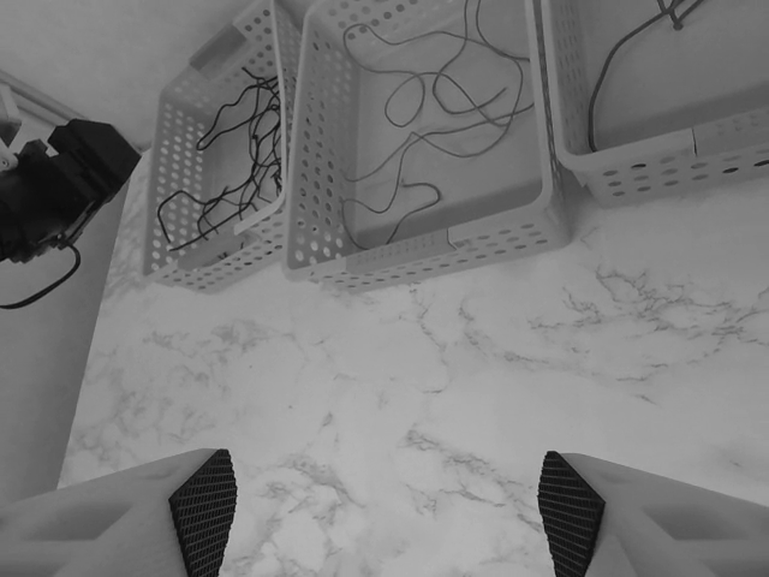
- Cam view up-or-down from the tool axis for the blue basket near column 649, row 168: up
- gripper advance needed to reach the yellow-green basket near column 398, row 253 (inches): 8.8
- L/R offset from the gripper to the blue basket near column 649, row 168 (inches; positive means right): 5.8
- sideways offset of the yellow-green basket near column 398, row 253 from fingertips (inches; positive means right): 0.3
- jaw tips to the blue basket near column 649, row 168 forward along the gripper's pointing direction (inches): 8.1
